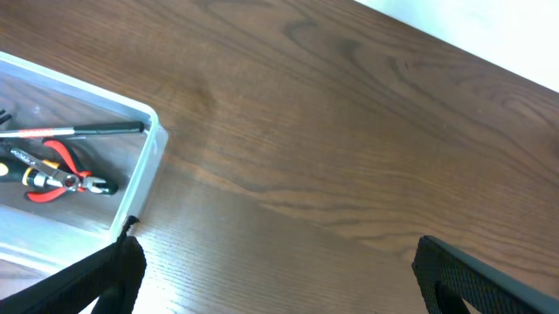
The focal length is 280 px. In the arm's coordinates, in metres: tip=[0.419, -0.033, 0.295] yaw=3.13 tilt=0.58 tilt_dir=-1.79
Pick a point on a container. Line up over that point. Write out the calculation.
Container: at (53, 232)
Where the gripper would land: (248, 211)
Error right in the image ≈ -0.252 m
Error up in the image ≈ -0.029 m
Image right, in the arm's axes = (cos(yaw), sin(yaw)) = (cos(3.13), sin(3.13)) = (-1.000, 0.012)
Image up, in the arm's axes = (-sin(yaw), cos(yaw)) = (-0.012, -1.000)
Move = error right · image right + error up · image up = -0.252 · (-1.000, 0.012) + (-0.029) · (-0.012, -1.000) = (0.252, 0.026) m
New position = tip + move = (0.419, -0.033) + (0.252, 0.026) = (0.671, -0.007) m
Distance to move = √(0.252² + 0.026²) = 0.253 m
Lined up before the move (within 0.02 m)? 0.253 ≥ 0.02, so no
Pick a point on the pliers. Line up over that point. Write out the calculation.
Pliers: at (76, 181)
Where the gripper would land: (248, 211)
Error right in the image ≈ -0.210 m
Error up in the image ≈ 0.036 m
Image right, in the arm's axes = (cos(yaw), sin(yaw)) = (cos(3.13), sin(3.13)) = (-1.000, 0.012)
Image up, in the arm's axes = (-sin(yaw), cos(yaw)) = (-0.012, -1.000)
Move = error right · image right + error up · image up = -0.210 · (-1.000, 0.012) + 0.036 · (-0.012, -1.000) = (0.210, -0.039) m
New position = tip + move = (0.419, -0.033) + (0.210, -0.039) = (0.629, -0.072) m
Distance to move = √(0.210² + (-0.039)²) = 0.214 m
Lined up before the move (within 0.02 m)? 0.214 ≥ 0.02, so no
